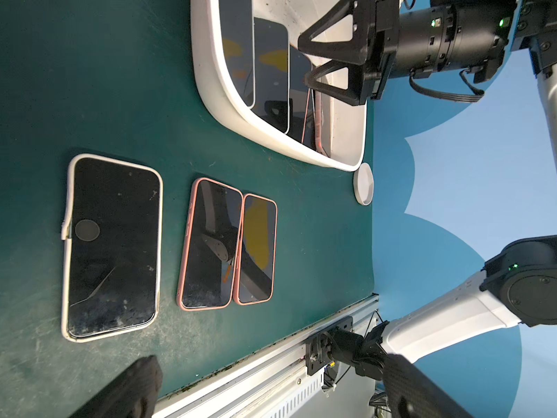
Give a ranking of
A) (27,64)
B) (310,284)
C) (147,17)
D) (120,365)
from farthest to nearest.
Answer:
(310,284) → (147,17) → (120,365) → (27,64)

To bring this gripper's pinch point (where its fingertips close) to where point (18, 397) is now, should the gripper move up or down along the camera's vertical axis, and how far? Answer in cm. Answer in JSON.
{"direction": "down", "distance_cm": 7.8}

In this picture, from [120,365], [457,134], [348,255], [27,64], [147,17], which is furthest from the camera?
[457,134]

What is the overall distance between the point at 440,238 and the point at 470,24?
545 mm

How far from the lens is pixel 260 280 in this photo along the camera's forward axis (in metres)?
0.352

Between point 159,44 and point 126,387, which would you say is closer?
point 126,387

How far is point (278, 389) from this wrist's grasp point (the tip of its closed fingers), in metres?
0.364

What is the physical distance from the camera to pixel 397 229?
0.704 meters

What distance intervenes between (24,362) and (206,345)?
164 mm

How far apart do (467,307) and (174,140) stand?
0.419 m

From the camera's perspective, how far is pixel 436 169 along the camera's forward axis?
2.155ft

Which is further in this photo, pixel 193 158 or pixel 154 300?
pixel 193 158

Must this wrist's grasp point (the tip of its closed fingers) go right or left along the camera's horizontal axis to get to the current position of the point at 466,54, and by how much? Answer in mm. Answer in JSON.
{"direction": "right", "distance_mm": 187}

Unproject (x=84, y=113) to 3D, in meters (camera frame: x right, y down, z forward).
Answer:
(-0.168, -0.077, 0.204)

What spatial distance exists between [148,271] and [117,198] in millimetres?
73

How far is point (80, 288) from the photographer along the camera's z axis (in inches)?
7.52

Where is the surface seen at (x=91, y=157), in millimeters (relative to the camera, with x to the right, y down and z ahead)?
(-163, -41, 202)

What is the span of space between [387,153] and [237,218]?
1.914ft

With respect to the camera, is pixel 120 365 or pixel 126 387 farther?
pixel 120 365

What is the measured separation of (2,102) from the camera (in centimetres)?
16.9

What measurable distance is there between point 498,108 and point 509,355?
0.556 meters

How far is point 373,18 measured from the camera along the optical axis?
0.231 m

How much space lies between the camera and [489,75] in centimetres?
25.1

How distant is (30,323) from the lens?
171 mm

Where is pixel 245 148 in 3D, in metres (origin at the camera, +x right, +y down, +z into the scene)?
(-0.048, -0.080, 0.342)

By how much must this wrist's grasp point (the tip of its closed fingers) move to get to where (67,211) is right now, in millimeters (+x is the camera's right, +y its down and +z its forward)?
(-171, -54, 95)

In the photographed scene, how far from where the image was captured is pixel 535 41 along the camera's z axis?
0.218 m
